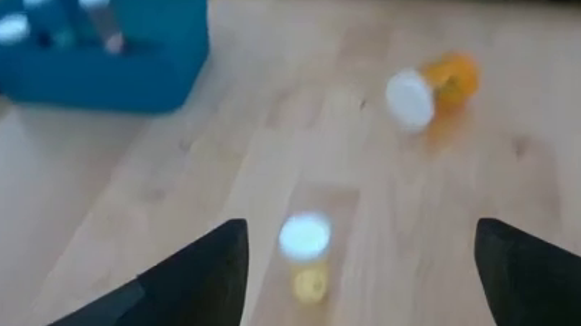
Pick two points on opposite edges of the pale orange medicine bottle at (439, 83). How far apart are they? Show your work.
Actual size ~ 7.6 cm
Endpoints: (392, 111), (474, 64)
Apparent size = sqrt((474 - 392)**2 + (111 - 64)**2) = 95 px
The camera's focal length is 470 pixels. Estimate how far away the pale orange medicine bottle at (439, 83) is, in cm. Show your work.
Distance from the camera = focal length * actual size / apparent size = 470 * 7.6 / 95 = 37.6 cm
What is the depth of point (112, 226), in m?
0.33
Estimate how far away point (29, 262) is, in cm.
30.9
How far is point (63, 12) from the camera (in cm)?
45.2
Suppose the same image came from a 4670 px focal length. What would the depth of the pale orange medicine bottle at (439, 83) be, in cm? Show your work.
Distance from the camera = focal length * actual size / apparent size = 4670 * 7.6 / 95 = 373.6 cm
